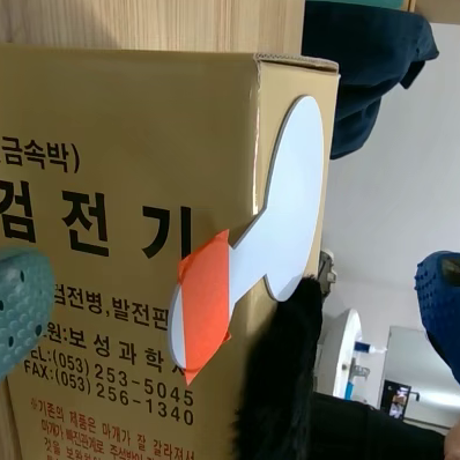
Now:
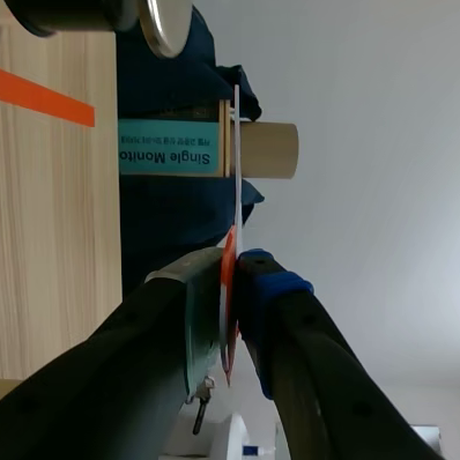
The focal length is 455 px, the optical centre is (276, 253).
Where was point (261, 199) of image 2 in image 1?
[435, 55]
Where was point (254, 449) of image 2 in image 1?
[366, 346]
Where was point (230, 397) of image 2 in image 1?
[347, 292]
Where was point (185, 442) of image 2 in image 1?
hidden
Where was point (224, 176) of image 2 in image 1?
[409, 11]
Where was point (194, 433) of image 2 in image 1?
hidden
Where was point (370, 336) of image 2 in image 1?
out of view
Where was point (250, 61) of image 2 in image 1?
out of view
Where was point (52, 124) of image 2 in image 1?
out of view
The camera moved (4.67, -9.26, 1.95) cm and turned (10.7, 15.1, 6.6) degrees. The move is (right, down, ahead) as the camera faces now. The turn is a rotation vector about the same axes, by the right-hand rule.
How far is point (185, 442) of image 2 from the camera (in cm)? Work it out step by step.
In image 1: hidden, so can't triangulate
Depth by eye: about 257.1 cm
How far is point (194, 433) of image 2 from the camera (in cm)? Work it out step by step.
In image 1: hidden, so can't triangulate
Depth by eye: about 256.3 cm
